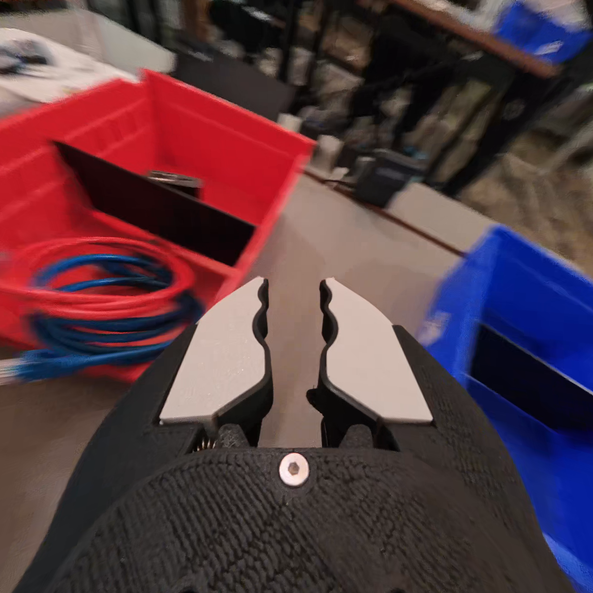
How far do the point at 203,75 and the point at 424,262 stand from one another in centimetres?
55.6

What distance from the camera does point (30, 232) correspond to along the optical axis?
226 mm

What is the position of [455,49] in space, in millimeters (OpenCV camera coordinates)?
(731, -1136, 1146)

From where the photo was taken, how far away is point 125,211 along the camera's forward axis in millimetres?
266

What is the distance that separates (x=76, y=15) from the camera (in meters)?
0.521

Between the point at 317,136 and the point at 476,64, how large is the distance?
127.7 cm

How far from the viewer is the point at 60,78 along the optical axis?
0.392 meters

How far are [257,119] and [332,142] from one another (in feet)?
0.947

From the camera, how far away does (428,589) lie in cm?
3.7

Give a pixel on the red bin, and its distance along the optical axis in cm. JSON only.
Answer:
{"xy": [199, 128], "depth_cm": 31.3}

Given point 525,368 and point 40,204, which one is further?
point 525,368

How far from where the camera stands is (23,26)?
0.447 m

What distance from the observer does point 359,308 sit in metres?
0.103

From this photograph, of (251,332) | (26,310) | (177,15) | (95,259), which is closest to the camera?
(251,332)

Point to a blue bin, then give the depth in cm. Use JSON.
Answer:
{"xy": [513, 304], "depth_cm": 35.7}

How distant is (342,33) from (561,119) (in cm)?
277.7

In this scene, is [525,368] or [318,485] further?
[525,368]

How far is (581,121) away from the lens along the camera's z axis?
8.955 feet

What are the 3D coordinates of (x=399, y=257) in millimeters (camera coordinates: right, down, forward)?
(161, -61, 389)
